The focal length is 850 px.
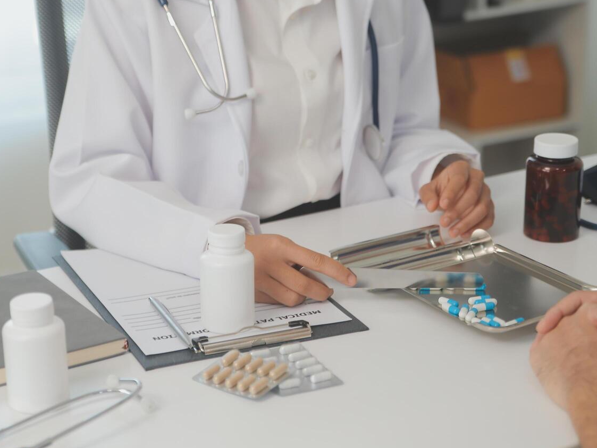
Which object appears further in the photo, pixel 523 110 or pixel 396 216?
pixel 523 110

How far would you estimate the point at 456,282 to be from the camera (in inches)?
41.6

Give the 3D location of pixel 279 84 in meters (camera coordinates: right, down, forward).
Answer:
(-0.03, -0.23, 1.38)

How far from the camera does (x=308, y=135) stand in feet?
4.71

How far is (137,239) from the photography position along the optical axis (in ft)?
3.85

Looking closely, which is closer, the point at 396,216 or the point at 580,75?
the point at 396,216

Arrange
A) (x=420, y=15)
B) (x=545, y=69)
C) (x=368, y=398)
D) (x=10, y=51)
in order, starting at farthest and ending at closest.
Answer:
(x=545, y=69), (x=10, y=51), (x=420, y=15), (x=368, y=398)

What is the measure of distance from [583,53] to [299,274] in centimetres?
207

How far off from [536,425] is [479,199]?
0.53m

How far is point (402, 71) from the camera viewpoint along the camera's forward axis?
1622 millimetres

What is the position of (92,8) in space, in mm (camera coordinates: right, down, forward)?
(-308, -321, 1269)

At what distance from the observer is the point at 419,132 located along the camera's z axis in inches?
62.9

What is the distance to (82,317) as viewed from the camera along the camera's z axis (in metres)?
0.98

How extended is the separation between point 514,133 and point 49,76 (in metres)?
1.72

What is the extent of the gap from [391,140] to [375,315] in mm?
637

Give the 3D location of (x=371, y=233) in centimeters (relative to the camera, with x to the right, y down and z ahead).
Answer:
(11, 1, 129)

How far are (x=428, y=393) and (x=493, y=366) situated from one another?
10 cm

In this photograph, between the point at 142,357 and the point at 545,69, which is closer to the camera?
the point at 142,357

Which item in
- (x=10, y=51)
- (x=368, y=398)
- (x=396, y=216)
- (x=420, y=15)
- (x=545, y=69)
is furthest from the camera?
(x=545, y=69)

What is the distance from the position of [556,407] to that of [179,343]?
0.40 m

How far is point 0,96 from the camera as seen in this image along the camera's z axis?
2237mm

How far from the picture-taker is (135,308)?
104 centimetres

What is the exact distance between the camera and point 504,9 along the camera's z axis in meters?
2.63
